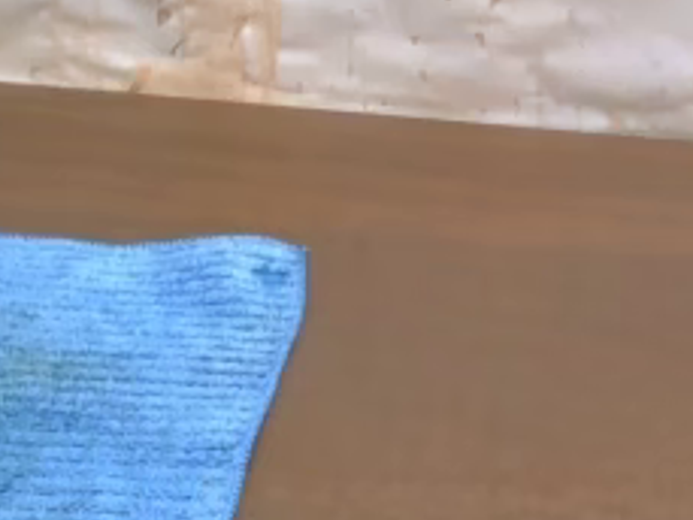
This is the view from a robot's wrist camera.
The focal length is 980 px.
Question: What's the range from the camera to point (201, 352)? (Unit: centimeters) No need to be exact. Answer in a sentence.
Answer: From the lens, point (201, 352) is about 40 centimeters away.

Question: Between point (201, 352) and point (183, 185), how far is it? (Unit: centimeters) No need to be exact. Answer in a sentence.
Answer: Point (201, 352) lies at a distance from point (183, 185) of about 15 centimeters.

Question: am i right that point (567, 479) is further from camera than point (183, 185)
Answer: No.

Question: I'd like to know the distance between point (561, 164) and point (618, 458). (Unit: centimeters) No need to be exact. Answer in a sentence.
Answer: Between point (561, 164) and point (618, 458), the distance is 24 centimeters.

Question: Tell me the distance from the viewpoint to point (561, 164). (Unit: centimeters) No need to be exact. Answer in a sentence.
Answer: The distance between the lens and point (561, 164) is 56 centimeters.

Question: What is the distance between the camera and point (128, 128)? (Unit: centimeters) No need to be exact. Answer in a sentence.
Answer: Point (128, 128) appears at a camera distance of 58 centimeters.

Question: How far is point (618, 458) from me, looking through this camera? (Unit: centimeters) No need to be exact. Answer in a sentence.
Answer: Point (618, 458) appears at a camera distance of 35 centimeters.

